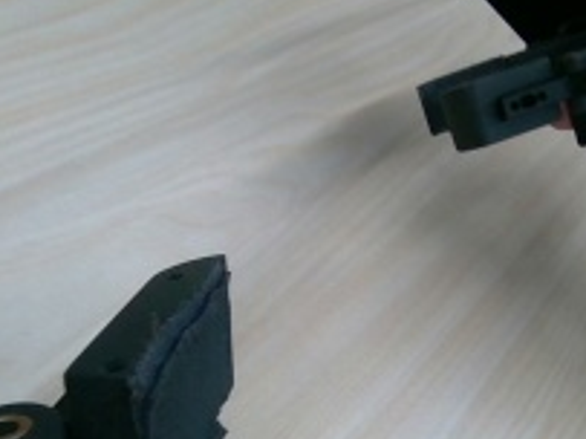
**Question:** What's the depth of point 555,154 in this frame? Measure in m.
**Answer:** 0.402 m, roughly.

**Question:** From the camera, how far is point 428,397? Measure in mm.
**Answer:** It's 264 mm away.

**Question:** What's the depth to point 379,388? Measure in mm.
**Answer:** I'd estimate 257 mm.

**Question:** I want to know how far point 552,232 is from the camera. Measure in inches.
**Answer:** Close to 14.1 in.

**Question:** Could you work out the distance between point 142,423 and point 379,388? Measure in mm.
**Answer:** roughly 200 mm

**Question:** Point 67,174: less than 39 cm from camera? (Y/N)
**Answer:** Y

